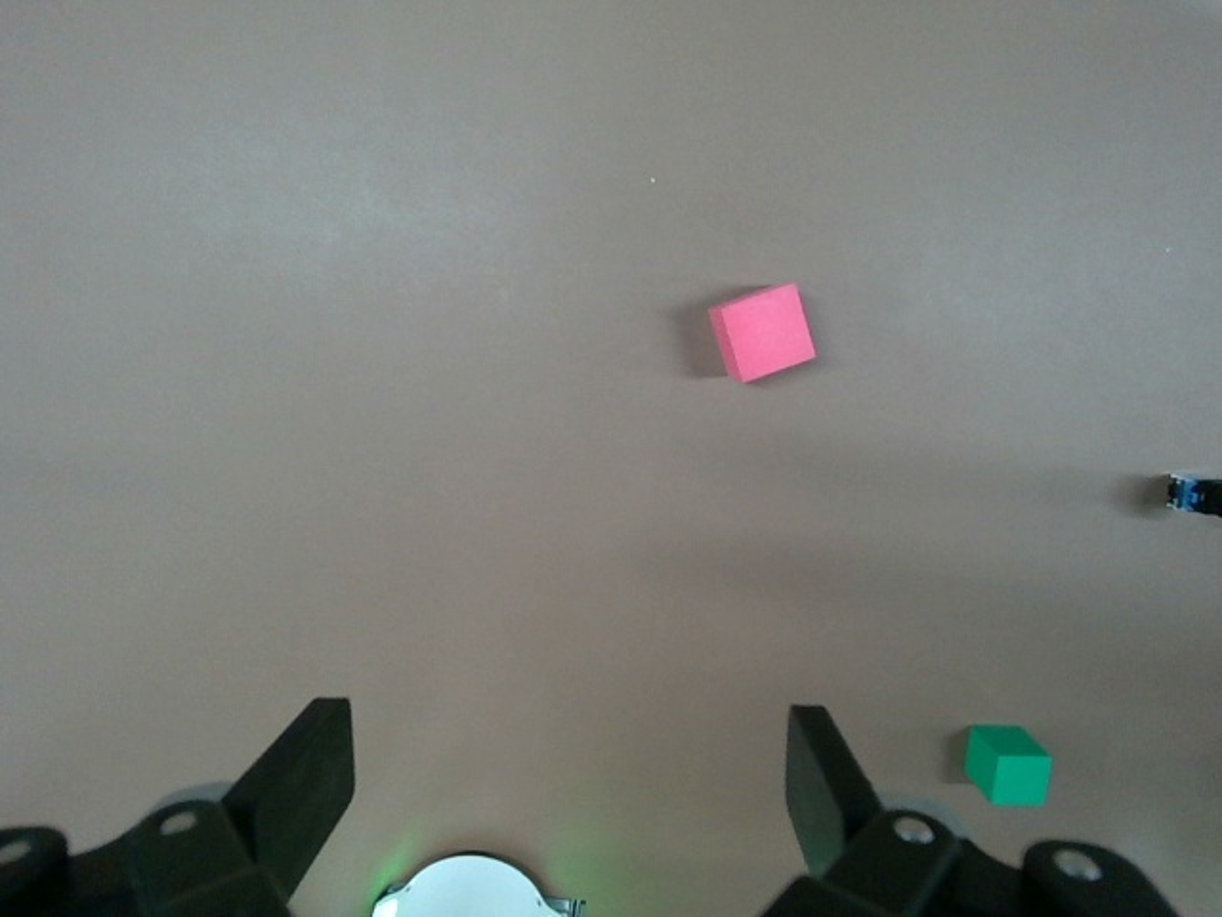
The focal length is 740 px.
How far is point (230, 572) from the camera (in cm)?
64.6
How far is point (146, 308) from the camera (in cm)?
60.1
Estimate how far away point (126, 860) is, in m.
0.102
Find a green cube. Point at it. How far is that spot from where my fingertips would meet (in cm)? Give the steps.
Where the fingertips would meet: pixel (570, 746), depth ≈ 16.4 cm
Green cube: pixel (1007, 765), depth ≈ 64.7 cm
Ahead = object depth - fingertip depth = 64.7 - 16.4 = 48.3 cm
Right of the fingertips ≈ 35.5 cm
Down from the fingertips ≈ 20.1 cm
Distance = √(ahead² + right² + down²) = √(48.3² + 35.5² + 20.1²) = 63.2 cm
